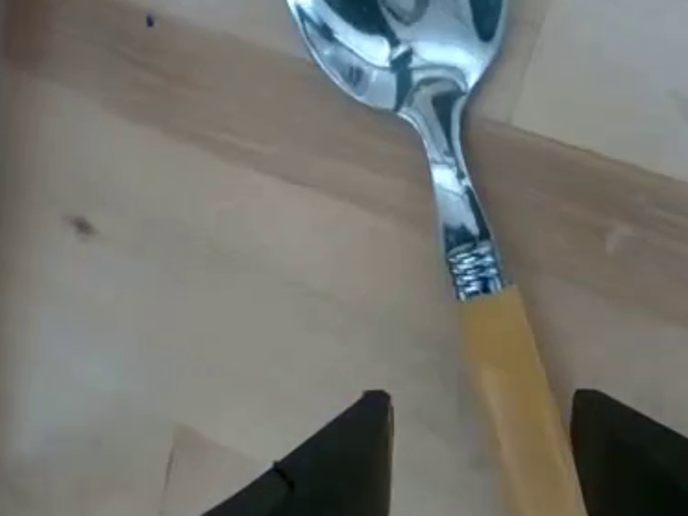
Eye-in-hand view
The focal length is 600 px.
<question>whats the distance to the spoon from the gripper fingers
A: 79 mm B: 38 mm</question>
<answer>A</answer>
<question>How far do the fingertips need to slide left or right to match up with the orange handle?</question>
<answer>7 mm to the right</answer>
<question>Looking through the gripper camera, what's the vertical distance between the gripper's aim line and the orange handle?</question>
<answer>3 mm up</answer>
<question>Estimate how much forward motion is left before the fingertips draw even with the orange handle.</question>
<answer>21 mm</answer>
